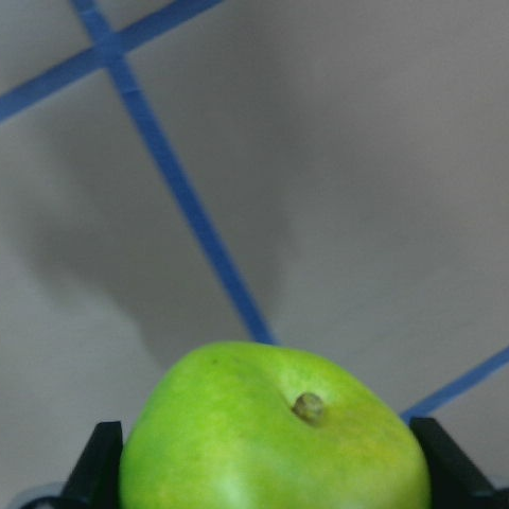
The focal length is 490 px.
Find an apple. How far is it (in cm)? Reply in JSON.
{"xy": [250, 424], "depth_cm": 12.4}
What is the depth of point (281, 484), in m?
0.112
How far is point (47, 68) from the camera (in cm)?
23.0
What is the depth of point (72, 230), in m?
0.251
